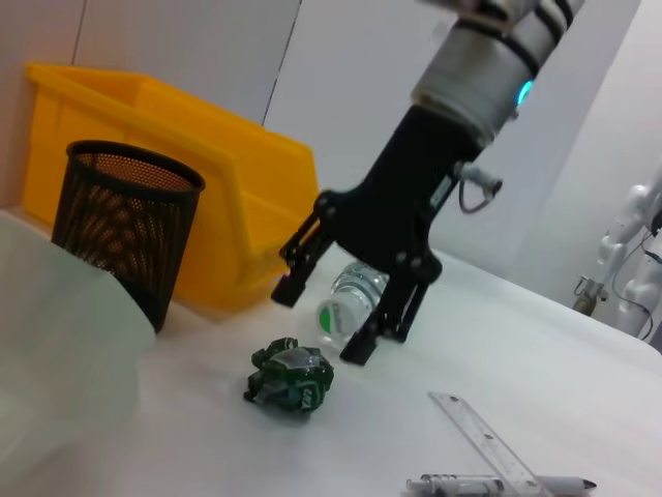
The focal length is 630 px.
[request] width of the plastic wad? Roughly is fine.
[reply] 5 cm.
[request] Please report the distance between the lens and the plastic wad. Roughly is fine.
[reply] 37 cm.
